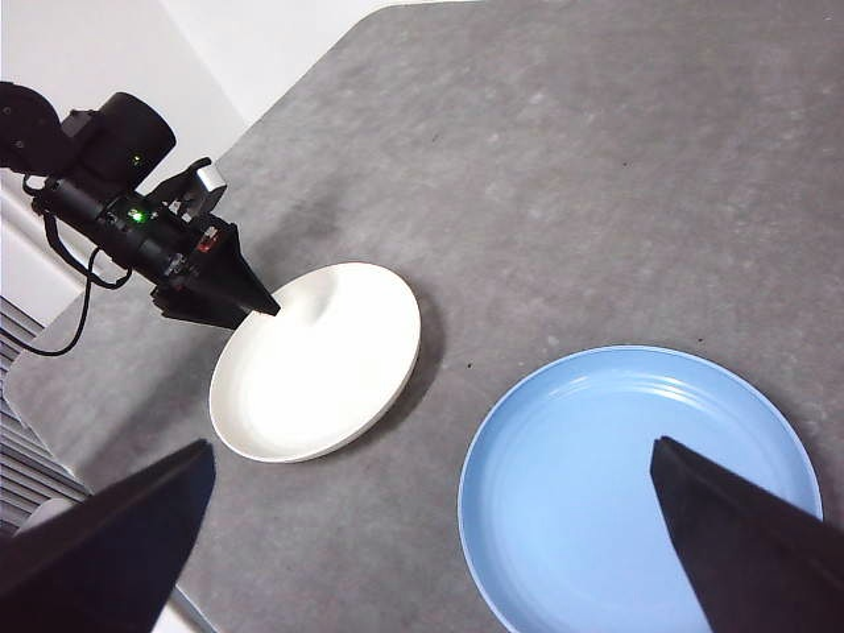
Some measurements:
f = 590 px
How far is the white plate at [318, 371] beyond where the jaws currently end, along the gripper axis, in millimeters? Return JSON. Answer: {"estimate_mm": 359}
Can you see if the white plate at [318, 371] is left of the fingertips? Return JSON. Answer: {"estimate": true}
Sideways adjustment for the blue plate at [640, 489], in millimeters? Return JSON. Count right as positive. Answer: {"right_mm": 125}
Looking at the wrist feed, should the fingers be moved up or down to point at the blue plate at [640, 489]? Return JSON. Answer: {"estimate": "down"}
From the fingertips, how far forward (along the gripper axis) is the blue plate at [640, 489], in millimeters? Return JSON. Answer: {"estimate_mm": 194}
